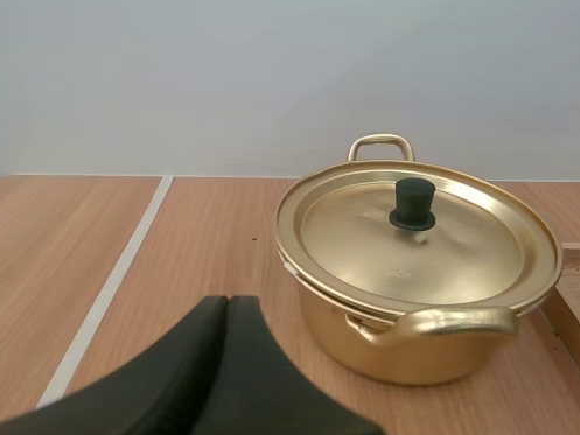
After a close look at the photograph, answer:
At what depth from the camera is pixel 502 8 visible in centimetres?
40.1

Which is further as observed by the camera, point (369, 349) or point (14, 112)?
point (14, 112)

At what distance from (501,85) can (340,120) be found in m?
0.158

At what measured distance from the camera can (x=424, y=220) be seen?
0.274 meters

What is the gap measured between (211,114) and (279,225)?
0.736 ft

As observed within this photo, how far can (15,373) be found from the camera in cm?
27.2

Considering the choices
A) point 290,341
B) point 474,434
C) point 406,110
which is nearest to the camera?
point 474,434

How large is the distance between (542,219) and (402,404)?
142 millimetres

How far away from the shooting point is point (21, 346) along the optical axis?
11.40 inches

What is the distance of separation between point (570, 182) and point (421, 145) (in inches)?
6.61

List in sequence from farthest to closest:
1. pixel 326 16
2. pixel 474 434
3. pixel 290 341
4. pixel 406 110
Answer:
pixel 406 110
pixel 326 16
pixel 290 341
pixel 474 434

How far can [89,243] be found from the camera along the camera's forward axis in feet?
1.271

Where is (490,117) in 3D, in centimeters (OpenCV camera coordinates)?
(20.1, -10.1, 45.6)

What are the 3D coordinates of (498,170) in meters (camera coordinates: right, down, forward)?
(0.223, -0.050, 0.487)

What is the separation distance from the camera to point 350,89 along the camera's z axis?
0.444 meters

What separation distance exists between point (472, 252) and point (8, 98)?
1.519 feet

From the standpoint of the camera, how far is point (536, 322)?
31.5cm

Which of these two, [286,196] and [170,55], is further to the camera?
[170,55]

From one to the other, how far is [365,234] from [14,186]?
15.71 inches

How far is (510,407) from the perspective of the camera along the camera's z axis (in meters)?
0.259

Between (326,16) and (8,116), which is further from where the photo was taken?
(8,116)

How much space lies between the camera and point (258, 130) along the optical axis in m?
0.469

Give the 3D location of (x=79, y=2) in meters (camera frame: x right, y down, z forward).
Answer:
(-0.194, -0.198, 0.404)
